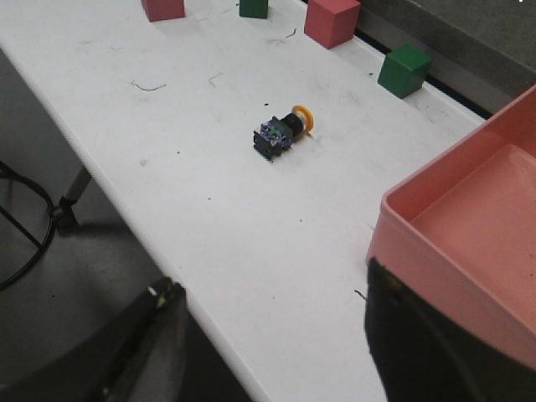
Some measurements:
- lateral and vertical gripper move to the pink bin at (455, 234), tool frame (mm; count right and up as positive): [206, -136]
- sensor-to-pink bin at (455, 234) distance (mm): 462
